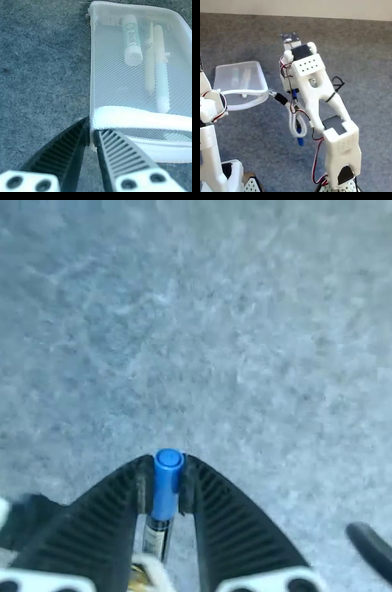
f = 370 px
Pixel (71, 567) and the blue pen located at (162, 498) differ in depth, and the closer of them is pixel (71, 567).
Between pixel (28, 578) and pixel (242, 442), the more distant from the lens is pixel (242, 442).
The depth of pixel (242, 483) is 21.4 cm.
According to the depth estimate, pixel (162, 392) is 19.5 cm from the camera.
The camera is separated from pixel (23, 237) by 16.8 cm.
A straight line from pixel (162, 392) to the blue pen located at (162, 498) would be 7.6 cm long.
